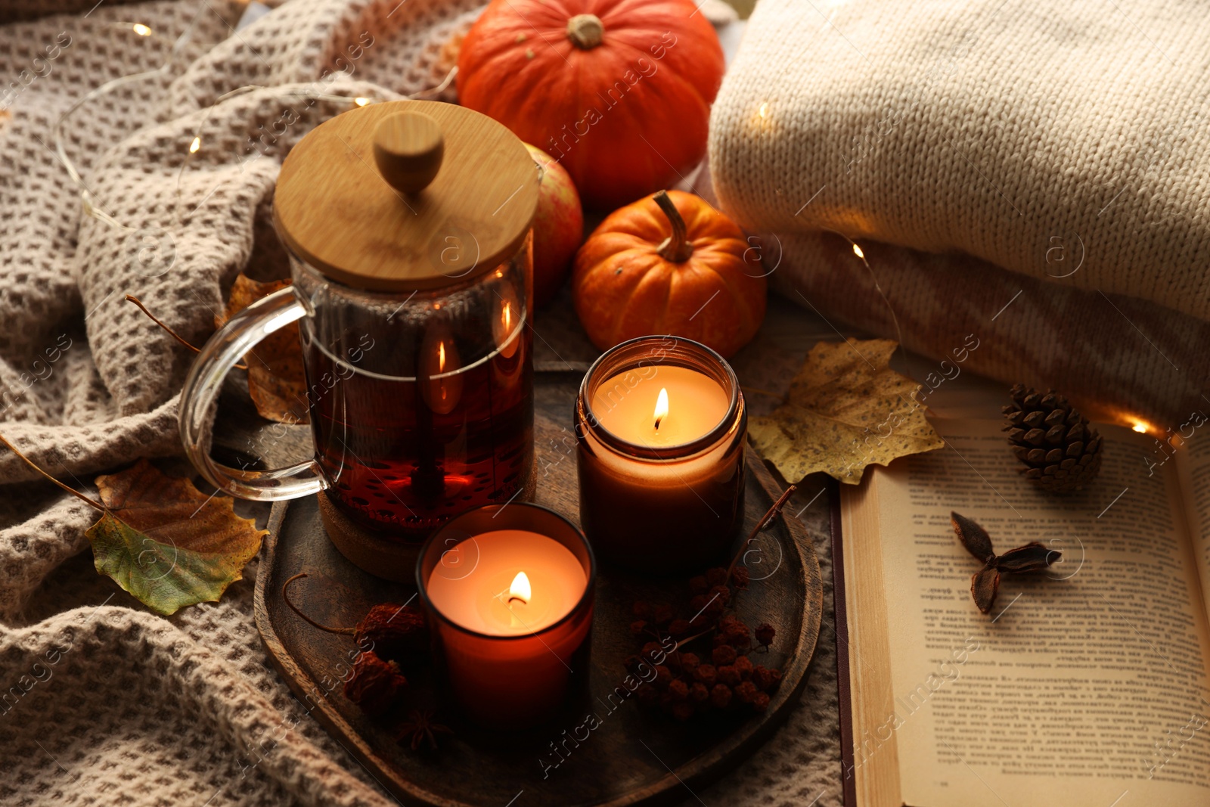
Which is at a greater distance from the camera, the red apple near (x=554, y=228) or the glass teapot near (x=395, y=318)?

The red apple

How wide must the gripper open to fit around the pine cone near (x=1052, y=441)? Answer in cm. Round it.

4 cm

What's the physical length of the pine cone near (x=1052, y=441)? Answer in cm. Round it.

5 cm

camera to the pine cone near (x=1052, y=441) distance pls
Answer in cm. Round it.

73 cm

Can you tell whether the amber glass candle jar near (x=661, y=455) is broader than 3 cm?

Yes

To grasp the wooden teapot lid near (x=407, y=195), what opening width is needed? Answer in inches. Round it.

4 in

